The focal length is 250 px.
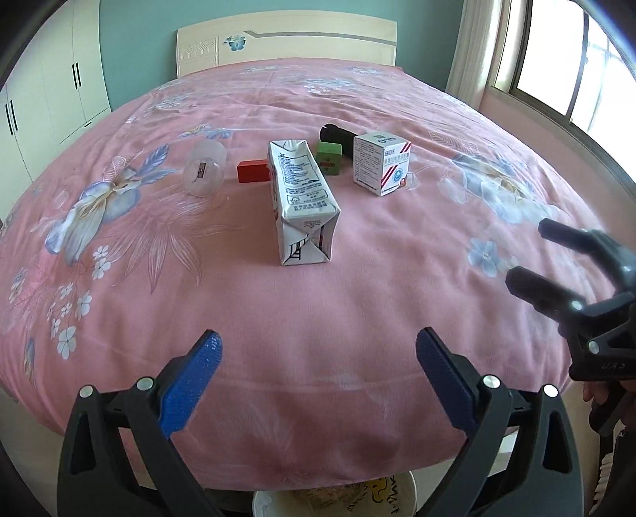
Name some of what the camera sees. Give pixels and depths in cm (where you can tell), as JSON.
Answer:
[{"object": "white bin", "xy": [334, 499]}, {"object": "headboard", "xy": [286, 40]}, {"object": "clear plastic cup", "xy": [205, 169]}, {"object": "window", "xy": [572, 60]}, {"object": "green block", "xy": [329, 158], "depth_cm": 26.2}, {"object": "black tube", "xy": [338, 134], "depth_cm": 29.0}]

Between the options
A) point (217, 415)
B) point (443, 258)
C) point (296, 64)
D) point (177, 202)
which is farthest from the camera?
point (296, 64)

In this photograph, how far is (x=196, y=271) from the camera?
0.541 ft

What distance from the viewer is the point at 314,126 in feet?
1.19

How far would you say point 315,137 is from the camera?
33.1 centimetres

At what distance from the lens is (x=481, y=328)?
0.494ft

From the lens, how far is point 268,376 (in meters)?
0.12

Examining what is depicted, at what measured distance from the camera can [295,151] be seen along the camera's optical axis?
8.09 inches

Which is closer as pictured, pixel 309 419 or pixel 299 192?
pixel 309 419

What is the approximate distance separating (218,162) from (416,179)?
0.23 metres

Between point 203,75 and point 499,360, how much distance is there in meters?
1.87

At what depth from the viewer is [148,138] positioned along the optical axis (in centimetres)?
35.4

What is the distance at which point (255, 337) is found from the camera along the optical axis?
13.7 cm

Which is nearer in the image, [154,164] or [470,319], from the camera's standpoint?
[470,319]

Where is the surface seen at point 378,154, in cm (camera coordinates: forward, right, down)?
(21.2, 5.5, -10.6)

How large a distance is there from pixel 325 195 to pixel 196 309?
114 mm

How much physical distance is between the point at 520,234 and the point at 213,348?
0.32m

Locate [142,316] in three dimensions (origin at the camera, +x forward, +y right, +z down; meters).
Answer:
(0.138, -0.128, 0.037)
